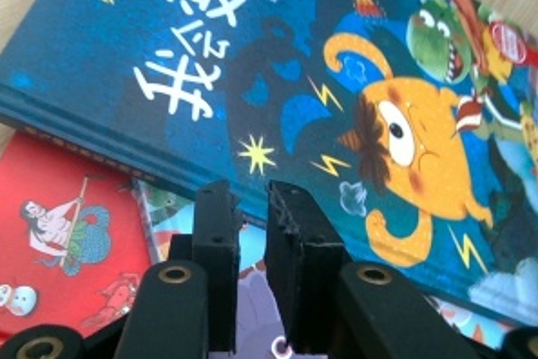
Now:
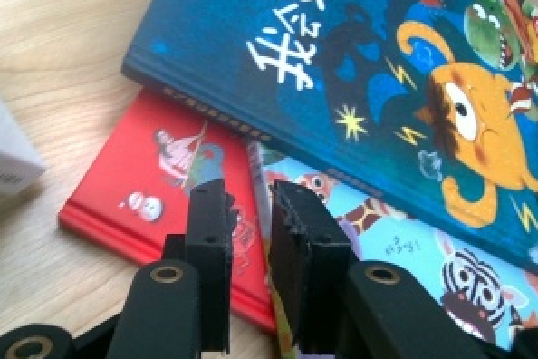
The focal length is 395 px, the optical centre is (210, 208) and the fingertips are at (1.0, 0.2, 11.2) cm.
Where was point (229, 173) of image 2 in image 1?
[117, 238]
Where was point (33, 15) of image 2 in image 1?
out of view
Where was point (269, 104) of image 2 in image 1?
[154, 139]
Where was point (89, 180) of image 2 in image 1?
out of view
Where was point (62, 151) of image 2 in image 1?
out of view
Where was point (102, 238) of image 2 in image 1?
out of view
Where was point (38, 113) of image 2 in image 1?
out of view
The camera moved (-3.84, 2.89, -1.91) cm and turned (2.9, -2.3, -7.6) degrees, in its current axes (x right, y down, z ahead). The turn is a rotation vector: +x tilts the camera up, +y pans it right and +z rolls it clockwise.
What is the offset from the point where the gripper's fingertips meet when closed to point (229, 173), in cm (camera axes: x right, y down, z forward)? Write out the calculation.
In image 1: (117, 238)
Lens distortion: small
Corrected for the turn = (117, 238) rotated by (-2.9, 2.3, 7.6) degrees = (129, 246)
Parallax in x = 129 − 229 = -100 px
Pixels from centre = 129 − 210 = -81 px
Depth = (focal length × move right − pixels from centre × move ahead) / parallax = (395 × (-3.84) − (-81) × (-1.91)) / (-100) = (-1516.8 − 154.71) / (-100) = -1671.51 / (-100) = 16.7 cm
Right of the camera = (x − centre x) × depth / focal length = (229 − 210) × 16.7 / 395 = 0.8 cm
Down from the camera = (y − centre y) × depth / focal length = (173 − 208) × 16.7 / 395 = -1.5 cm
From the fingertips = (right, down, depth) − fingertips = (0.8, -1.5, 16.7) − (1.0, 0.2, 11.2) = (-0.2, -1.7, 5.5) cm
Between the fingers? no
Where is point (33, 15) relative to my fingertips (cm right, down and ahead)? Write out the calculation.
In image 1: out of view, so can't triangulate
Estimated depth ≈ 17.2 cm
Right of the camera = (x − centre x) × depth / focal length = (33 − 210) × 17.2 / 395 = -7.7 cm
Down from the camera = (y − centre y) × depth / focal length = (15 − 208) × 17.2 / 395 = -8.4 cm
From the fingertips = (right, down, depth) − fingertips = (-7.7, -8.4, 17.2) − (1.0, 0.2, 11.2) = (-8.7, -8.6, 6.0) cm
Between the fingers? no
